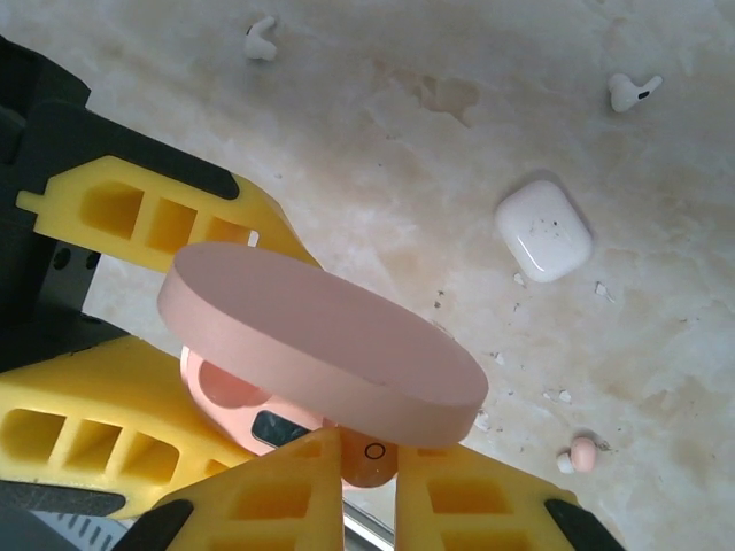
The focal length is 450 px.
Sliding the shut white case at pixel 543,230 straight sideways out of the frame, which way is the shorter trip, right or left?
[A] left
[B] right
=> [B]
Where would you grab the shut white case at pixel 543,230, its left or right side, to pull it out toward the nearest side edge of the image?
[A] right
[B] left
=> [A]
